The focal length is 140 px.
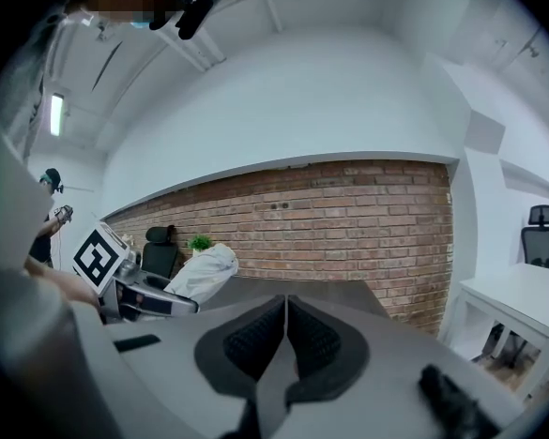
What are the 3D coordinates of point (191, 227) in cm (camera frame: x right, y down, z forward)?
(-69.0, 6.1, 110.0)

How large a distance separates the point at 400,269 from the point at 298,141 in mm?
924

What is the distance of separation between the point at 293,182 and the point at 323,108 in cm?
47.7

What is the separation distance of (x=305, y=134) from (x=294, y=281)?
83.0 cm

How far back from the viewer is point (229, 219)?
97.5cm

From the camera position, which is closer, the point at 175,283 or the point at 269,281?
the point at 175,283

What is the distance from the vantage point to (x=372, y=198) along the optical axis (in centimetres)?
68.6

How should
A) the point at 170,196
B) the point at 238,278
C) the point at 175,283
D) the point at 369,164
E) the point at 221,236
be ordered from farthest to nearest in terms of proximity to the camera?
the point at 170,196 → the point at 221,236 → the point at 238,278 → the point at 369,164 → the point at 175,283

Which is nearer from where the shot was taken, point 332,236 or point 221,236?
point 332,236

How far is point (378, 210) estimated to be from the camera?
0.67 meters

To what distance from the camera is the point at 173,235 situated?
3.897ft

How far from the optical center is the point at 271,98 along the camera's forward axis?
2.565 feet

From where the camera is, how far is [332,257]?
2.421ft

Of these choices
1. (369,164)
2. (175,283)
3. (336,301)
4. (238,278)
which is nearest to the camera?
(175,283)

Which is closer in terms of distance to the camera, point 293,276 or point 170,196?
point 293,276

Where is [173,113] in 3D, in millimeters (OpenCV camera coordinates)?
(-1120, -1166, 1175)

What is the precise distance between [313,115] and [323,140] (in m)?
0.18

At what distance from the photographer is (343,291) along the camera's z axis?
1.914ft

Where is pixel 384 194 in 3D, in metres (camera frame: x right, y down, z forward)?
(0.615, -0.148, 0.664)

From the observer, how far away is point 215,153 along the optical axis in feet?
2.91

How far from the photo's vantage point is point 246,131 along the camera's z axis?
0.82m

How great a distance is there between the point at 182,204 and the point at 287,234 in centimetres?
98.6

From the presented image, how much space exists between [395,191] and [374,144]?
0.969ft
